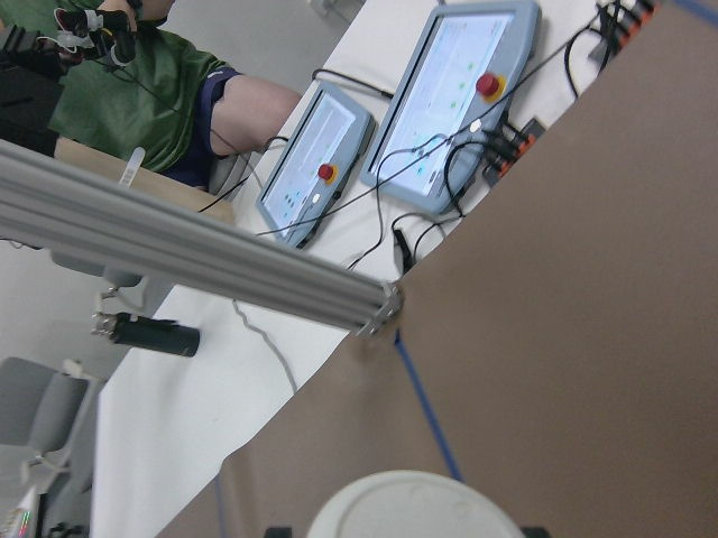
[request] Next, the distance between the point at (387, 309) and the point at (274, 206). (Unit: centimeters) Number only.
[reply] 48
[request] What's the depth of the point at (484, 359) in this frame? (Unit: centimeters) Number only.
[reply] 45
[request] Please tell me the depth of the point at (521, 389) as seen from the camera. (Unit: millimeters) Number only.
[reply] 416
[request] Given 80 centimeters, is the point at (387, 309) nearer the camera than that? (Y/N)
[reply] Y
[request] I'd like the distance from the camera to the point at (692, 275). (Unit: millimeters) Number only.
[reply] 349
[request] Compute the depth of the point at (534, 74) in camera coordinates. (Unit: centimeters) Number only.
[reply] 68
